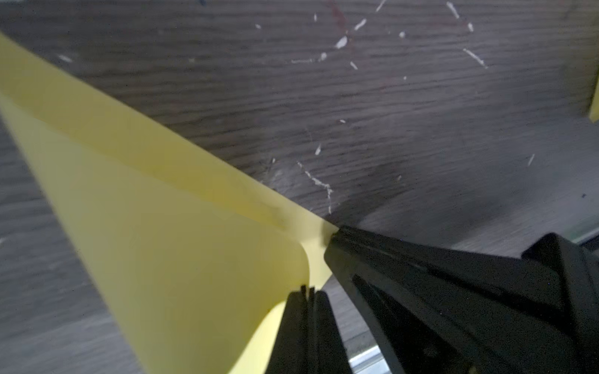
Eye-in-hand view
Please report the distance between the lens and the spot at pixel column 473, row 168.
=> Approx. 0.143 m
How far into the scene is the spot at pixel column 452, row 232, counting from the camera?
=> Approx. 0.163 m
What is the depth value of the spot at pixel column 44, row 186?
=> Approx. 0.072 m
